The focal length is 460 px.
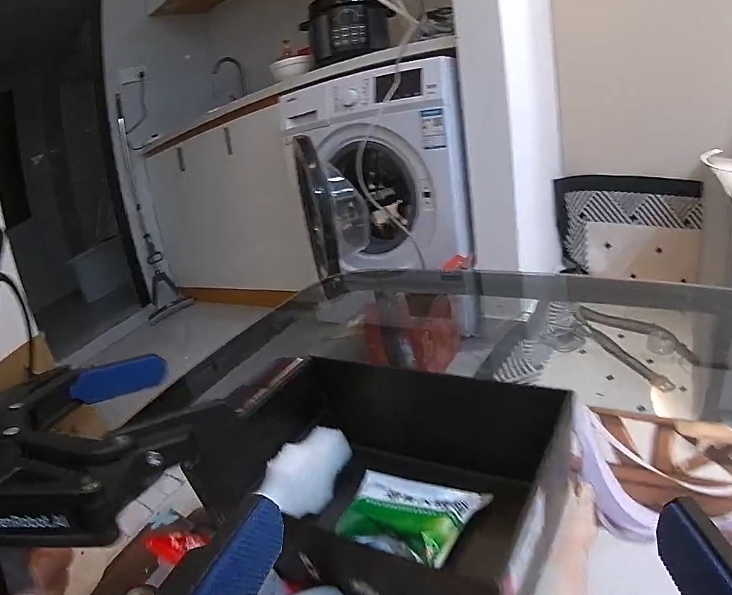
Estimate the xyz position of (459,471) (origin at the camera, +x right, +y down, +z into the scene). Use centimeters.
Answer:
(5.7, 10.9, 26.7)

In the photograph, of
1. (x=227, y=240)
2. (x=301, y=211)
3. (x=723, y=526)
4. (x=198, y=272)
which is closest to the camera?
(x=723, y=526)

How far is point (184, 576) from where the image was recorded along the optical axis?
7.1 cm

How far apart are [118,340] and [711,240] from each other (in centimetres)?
256.1

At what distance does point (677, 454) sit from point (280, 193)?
1.668 meters

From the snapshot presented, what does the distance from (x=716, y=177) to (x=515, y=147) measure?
0.521 m

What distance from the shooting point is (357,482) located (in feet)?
0.922

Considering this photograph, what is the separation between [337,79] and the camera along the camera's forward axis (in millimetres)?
1275

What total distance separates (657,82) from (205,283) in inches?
85.80

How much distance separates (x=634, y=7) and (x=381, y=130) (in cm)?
98.6

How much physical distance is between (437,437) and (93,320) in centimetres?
278.8

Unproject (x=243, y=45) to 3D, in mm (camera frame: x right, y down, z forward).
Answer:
(-736, -1381, 2176)

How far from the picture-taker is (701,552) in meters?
0.063

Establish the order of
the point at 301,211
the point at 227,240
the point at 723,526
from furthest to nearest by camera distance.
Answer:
the point at 227,240 > the point at 301,211 > the point at 723,526

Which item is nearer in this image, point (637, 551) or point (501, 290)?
point (637, 551)

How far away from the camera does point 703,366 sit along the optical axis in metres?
0.331

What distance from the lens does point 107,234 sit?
9.824 feet

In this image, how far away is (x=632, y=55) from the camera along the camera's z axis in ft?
3.980

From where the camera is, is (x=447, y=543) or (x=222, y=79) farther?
(x=222, y=79)

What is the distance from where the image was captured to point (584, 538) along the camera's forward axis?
19.8 centimetres

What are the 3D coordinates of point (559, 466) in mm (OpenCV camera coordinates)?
(91, 80, 192)

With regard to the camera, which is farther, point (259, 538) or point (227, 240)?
point (227, 240)

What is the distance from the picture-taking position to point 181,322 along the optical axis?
2167 millimetres
